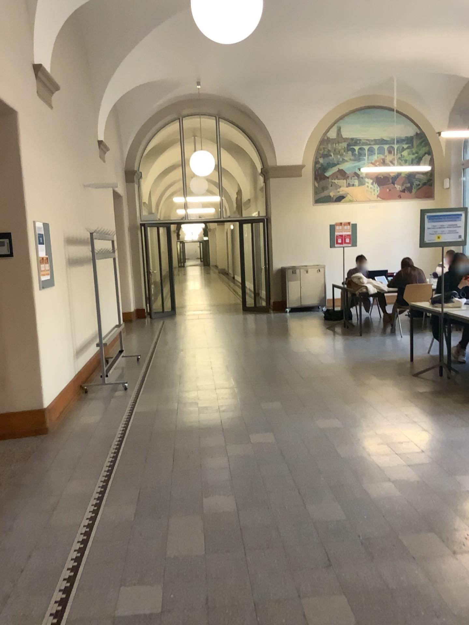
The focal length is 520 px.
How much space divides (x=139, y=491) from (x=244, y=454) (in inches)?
33.0

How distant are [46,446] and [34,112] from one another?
3030 mm

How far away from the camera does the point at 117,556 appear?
103 inches

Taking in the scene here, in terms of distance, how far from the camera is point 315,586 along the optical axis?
2.33 meters

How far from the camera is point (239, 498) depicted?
10.3 feet

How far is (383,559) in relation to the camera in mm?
2492

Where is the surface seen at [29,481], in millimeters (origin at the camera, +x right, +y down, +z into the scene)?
(-1375, 1181, 3508)

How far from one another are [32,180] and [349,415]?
3.49 metres

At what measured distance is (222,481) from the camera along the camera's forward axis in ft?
11.1

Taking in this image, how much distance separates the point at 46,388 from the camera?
4.76m

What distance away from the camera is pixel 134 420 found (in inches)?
181

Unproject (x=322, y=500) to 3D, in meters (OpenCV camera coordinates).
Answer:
(0.52, 1.15, 3.06)

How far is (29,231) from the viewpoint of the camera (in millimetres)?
4465

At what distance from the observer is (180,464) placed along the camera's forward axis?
12.0 ft

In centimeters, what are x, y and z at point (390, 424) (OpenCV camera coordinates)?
(128, 97, 422)

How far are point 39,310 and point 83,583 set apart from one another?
2694 millimetres

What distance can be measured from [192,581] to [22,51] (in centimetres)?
419

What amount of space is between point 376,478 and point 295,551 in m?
0.94
